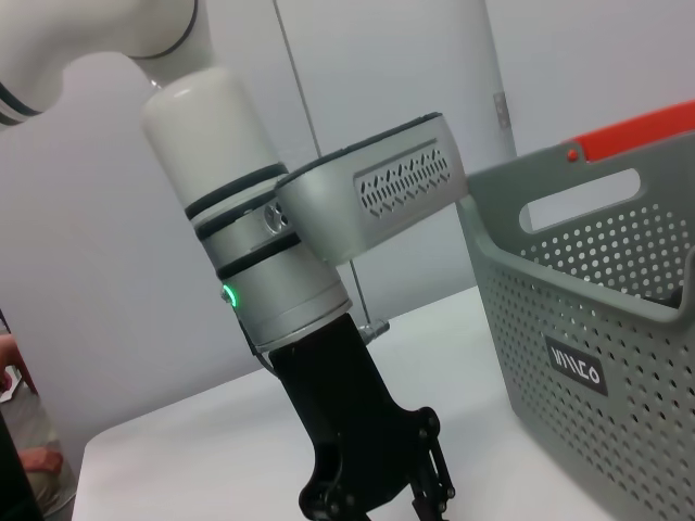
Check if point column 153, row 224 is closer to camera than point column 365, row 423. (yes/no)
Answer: No.
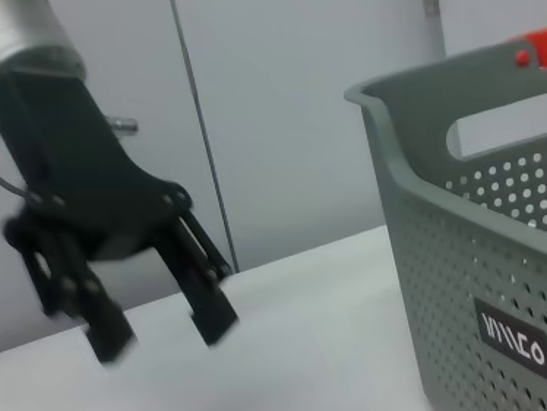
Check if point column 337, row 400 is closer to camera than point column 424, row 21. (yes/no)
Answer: Yes.
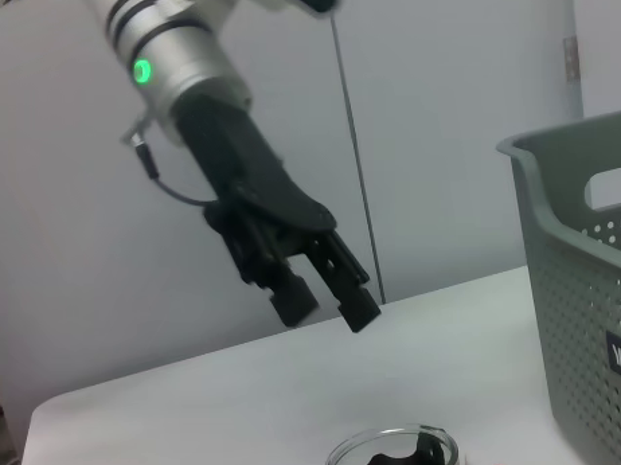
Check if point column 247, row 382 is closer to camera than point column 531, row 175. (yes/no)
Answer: No.
